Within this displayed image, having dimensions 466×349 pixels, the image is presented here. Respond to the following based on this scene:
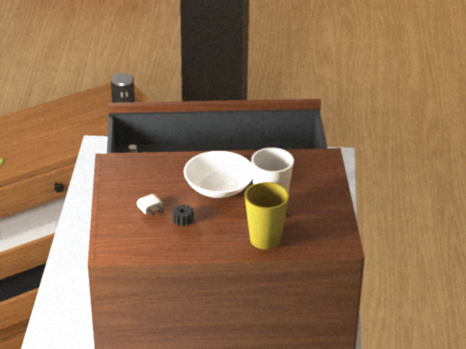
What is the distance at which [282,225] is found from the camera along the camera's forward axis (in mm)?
1951

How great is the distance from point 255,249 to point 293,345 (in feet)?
0.674

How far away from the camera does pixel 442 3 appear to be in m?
5.172

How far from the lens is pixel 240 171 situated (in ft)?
6.949

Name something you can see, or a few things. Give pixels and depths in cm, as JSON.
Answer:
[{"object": "cup", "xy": [266, 213], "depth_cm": 191.2}, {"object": "plug", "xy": [150, 204], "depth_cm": 203.4}]

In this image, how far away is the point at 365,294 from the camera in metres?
3.645

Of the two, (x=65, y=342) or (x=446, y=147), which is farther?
(x=446, y=147)

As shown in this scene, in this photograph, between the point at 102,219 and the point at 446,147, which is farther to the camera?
the point at 446,147

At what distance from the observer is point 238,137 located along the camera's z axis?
94.10 inches

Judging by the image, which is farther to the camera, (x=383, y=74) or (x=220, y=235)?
(x=383, y=74)

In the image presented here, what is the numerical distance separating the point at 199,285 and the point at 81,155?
0.859 m

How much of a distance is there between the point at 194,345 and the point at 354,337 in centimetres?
27.8

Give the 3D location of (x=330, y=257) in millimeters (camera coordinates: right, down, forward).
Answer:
(160, 136, 1955)

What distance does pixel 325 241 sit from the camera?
1987 mm

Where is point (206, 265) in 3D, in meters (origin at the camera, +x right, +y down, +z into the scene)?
(-0.043, 0.148, 1.941)

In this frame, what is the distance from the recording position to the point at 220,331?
2.032 metres

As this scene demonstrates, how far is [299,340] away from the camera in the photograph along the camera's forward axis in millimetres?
2054

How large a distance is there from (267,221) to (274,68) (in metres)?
2.836
